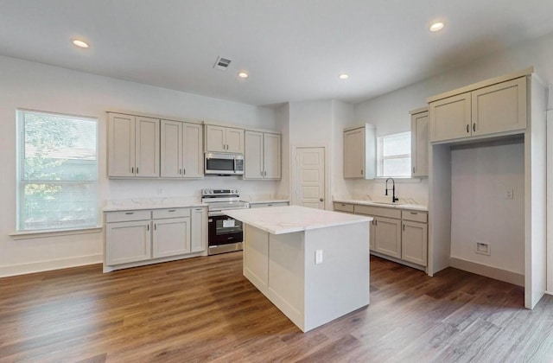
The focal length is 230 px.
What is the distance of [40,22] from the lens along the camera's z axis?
2.47m

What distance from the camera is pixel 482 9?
2262mm

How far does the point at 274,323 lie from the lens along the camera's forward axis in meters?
2.13

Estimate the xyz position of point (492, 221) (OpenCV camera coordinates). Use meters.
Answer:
(2.87, 0.53, 3.11)

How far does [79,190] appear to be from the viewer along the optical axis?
12.1 feet

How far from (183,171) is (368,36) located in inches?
137

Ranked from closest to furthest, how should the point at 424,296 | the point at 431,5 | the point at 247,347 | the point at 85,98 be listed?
the point at 247,347 < the point at 431,5 < the point at 424,296 < the point at 85,98

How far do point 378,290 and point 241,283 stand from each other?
166 cm

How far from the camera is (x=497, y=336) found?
6.40 ft

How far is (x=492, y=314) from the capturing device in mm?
2268

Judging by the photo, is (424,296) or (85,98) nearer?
(424,296)

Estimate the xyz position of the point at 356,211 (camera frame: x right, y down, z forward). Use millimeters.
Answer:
(1455, 543, 4266)

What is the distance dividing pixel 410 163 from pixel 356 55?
80.2 inches

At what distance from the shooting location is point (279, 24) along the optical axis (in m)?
2.51

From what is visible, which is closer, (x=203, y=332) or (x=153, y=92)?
(x=203, y=332)

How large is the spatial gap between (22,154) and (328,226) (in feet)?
14.3

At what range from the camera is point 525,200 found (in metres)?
2.42

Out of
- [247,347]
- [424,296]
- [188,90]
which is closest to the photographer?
[247,347]

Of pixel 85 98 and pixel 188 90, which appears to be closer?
pixel 85 98

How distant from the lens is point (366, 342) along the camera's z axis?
188 centimetres

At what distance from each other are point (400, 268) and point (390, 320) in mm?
1515

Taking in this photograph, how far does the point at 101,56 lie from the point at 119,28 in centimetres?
89

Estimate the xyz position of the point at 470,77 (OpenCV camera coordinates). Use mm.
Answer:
(2752, -1477, 3324)
